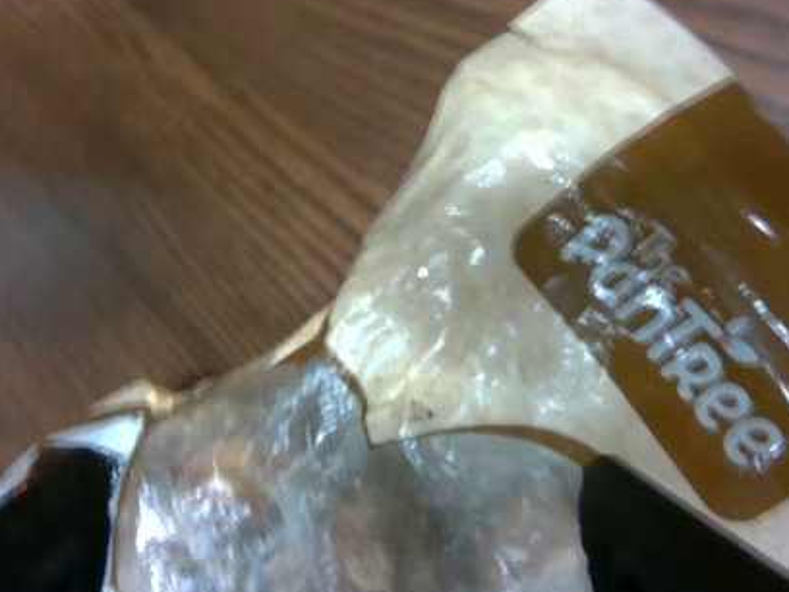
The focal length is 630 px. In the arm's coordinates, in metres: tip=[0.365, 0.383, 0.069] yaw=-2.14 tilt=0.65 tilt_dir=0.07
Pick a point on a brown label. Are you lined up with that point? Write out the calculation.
Brown label: pixel (778, 325)
Spot straight below the gripper: (451, 429)
Gap right in the picture ≈ 0.062 m
Gap up in the picture ≈ 0.023 m
Picture right, in the arm's axes = (cos(yaw), sin(yaw)) = (cos(-2.14), sin(-2.14)) = (-0.539, -0.842)
Picture up, in the arm's axes = (-sin(yaw), cos(yaw)) = (0.842, -0.539)
Move = gap right * picture right + gap up * picture up = 0.062 * (-0.539, -0.842) + 0.023 * (0.842, -0.539) = (-0.014, -0.065) m
Target = tip + move = (0.365, 0.383) + (-0.014, -0.065) = (0.351, 0.318) m
Length of the move = sqrt((-0.014)^2 + (-0.065)^2) = 0.066 m
Lined up (within 0.02 m)? 0.066 >= 0.02, so no
